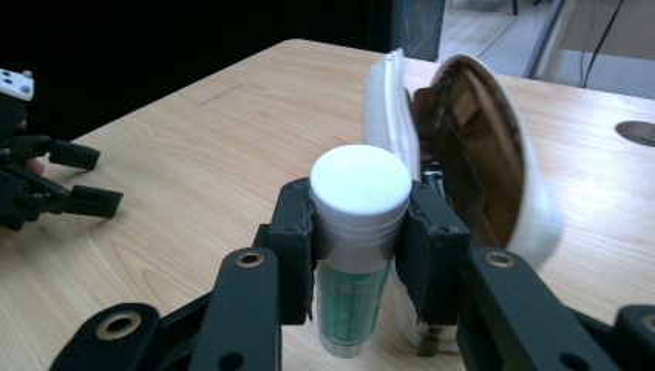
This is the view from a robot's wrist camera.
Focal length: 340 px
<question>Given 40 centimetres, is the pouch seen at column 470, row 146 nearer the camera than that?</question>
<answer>yes</answer>
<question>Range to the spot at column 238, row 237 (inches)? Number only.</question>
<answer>10.8</answer>
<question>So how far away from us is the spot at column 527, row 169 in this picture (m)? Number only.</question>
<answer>0.147</answer>
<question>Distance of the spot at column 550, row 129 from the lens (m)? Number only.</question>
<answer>0.356</answer>
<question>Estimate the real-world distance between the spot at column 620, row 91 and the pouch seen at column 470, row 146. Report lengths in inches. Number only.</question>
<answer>78.0</answer>
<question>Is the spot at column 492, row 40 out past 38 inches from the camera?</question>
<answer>yes</answer>
